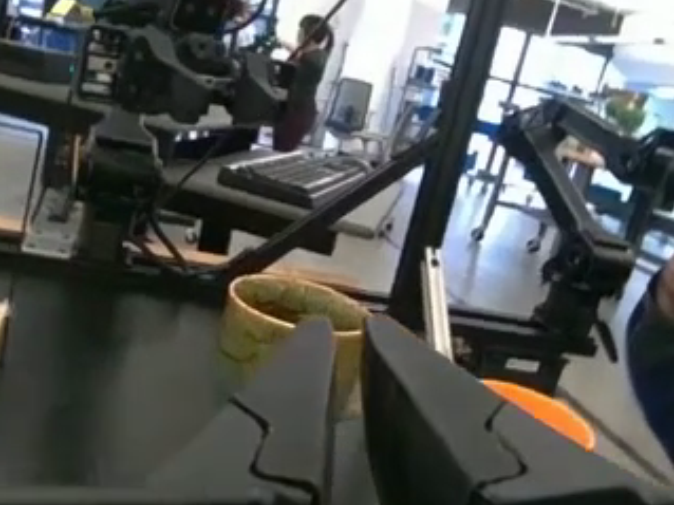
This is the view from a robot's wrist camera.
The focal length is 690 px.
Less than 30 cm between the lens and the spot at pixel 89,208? no
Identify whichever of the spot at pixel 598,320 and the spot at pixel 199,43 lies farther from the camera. the spot at pixel 598,320
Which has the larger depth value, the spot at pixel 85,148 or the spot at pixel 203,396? the spot at pixel 85,148
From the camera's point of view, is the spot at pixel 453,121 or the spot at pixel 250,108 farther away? the spot at pixel 453,121
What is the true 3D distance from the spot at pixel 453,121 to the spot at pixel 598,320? 34.1 cm
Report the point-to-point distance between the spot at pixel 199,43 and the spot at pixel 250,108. 6.3 cm
